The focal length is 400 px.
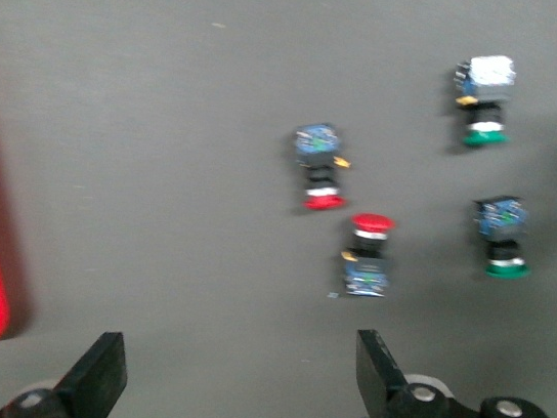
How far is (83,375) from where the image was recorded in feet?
0.384

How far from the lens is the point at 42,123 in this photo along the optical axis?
0.379 meters

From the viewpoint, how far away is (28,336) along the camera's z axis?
41.3cm

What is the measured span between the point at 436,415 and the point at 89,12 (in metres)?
0.417

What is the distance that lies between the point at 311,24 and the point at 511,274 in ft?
1.030

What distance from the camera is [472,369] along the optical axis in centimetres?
44.3

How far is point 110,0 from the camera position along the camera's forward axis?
0.364 metres

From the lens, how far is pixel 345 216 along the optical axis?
1.343 feet

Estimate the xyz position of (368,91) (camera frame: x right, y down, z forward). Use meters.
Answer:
(0.087, -0.115, 0.389)

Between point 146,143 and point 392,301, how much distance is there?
0.302 metres

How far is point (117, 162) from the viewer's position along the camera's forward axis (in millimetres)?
389

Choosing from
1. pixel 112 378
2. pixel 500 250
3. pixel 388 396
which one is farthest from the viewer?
pixel 500 250

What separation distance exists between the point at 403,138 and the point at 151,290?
30.2 cm

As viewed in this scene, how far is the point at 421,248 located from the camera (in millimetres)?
418

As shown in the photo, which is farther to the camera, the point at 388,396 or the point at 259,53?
the point at 259,53

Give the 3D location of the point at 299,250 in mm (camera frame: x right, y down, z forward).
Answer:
(21, 43, 413)

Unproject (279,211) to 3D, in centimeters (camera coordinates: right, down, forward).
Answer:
(0.0, 0.3, 40.5)

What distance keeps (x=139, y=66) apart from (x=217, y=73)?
75 millimetres

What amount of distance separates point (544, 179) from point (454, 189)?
94mm

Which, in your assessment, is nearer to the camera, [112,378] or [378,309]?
[112,378]

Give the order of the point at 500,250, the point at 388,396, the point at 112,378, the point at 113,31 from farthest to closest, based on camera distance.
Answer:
the point at 500,250, the point at 113,31, the point at 112,378, the point at 388,396

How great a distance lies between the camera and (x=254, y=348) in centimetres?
42.8
